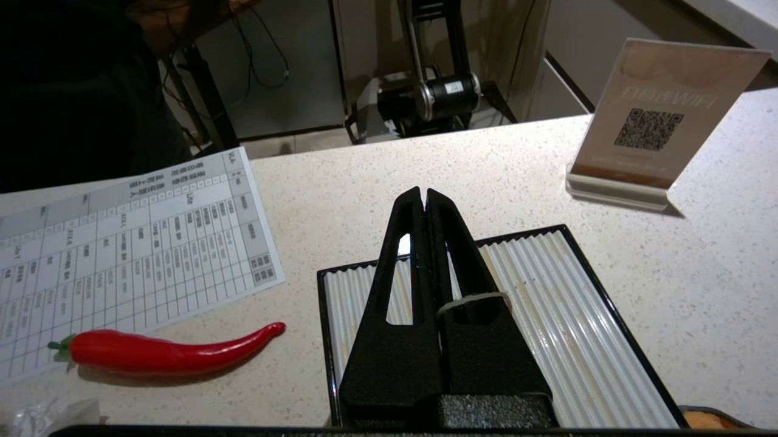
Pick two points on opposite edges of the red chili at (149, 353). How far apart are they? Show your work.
Actual size ≈ 17.1 cm
Opposite edges: (54, 358), (261, 349)
Apparent size = √((261 − 54)² + (358 − 349)²) = 207 px
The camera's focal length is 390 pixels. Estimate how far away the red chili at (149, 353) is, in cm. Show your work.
Depth = focal length × actual size ÷ apparent size = 390 × 17.1 ÷ 207 = 32.2 cm
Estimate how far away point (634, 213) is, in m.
0.400
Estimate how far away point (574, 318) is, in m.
0.172
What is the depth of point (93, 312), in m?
0.345
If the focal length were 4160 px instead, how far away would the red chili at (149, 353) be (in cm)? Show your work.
Depth = focal length × actual size ÷ apparent size = 4160 × 17.1 ÷ 207 = 343.7 cm
